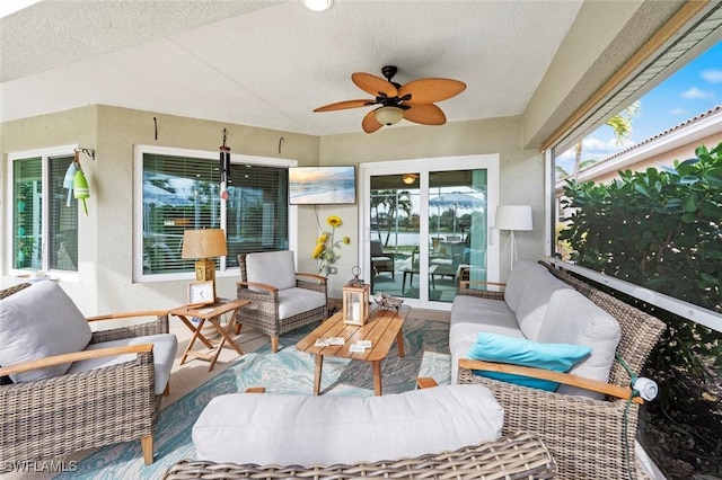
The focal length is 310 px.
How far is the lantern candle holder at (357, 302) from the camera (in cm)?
264.1
